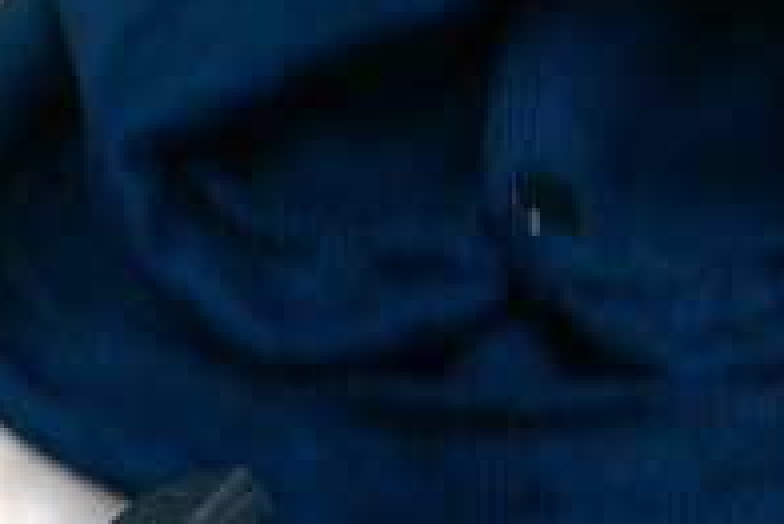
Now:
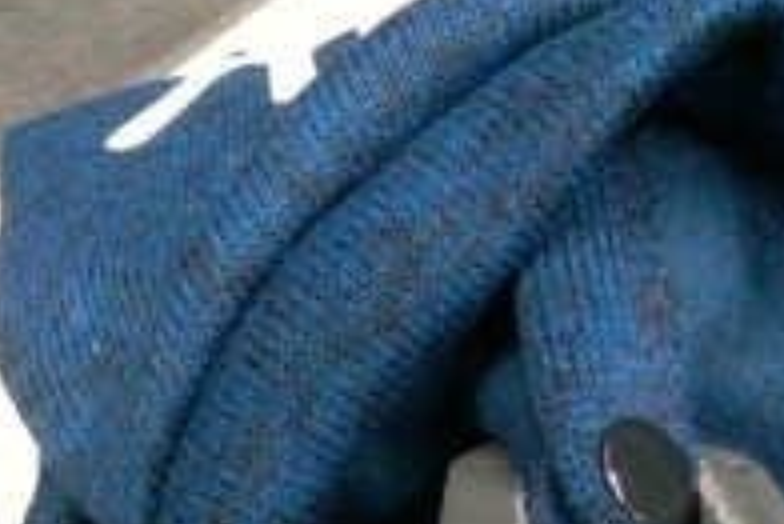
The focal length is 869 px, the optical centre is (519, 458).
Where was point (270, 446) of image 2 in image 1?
moved
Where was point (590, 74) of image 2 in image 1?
out of view
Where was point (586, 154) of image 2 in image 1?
moved
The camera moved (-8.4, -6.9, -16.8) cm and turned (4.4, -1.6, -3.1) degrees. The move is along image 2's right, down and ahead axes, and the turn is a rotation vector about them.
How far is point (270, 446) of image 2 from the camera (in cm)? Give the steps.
In image 1: it moved, so can't triangulate
Depth ≈ 8.7 cm
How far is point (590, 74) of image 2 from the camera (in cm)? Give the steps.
In image 1: out of view, so can't triangulate
Depth ≈ 8.3 cm
